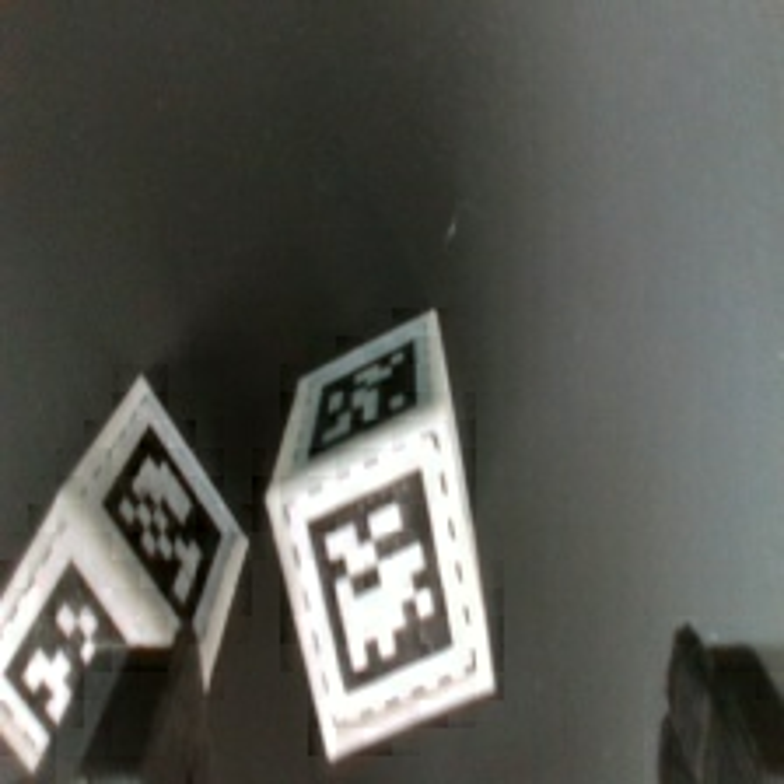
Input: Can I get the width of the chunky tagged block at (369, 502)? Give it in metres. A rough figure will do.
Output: 0.03
